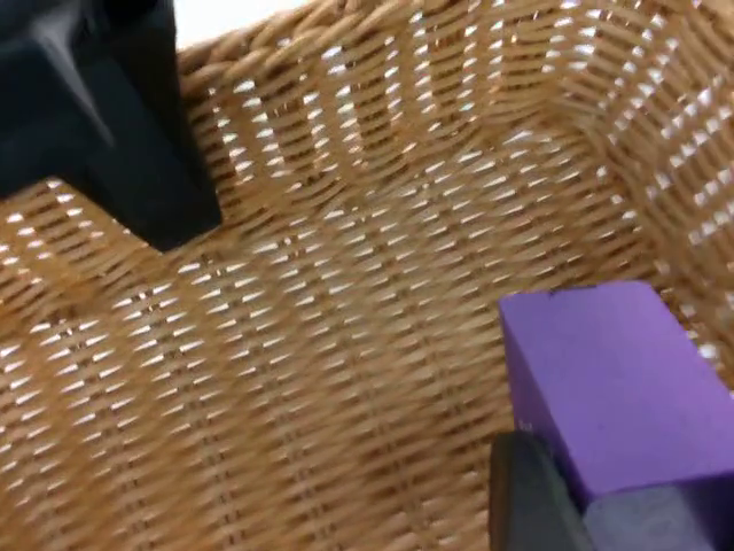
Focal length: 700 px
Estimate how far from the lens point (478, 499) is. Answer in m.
0.222 m

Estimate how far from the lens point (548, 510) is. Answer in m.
0.089 m

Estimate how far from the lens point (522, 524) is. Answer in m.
0.086 m

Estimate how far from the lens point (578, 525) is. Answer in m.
0.086 m

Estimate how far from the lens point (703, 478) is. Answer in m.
0.105 m

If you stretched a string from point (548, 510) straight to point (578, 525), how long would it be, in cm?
0.4 cm

